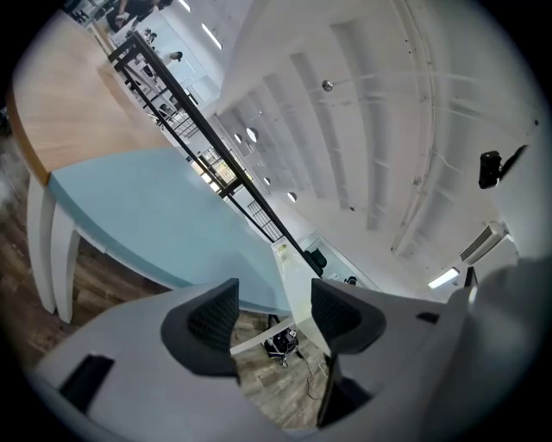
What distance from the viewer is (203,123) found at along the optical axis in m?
0.76
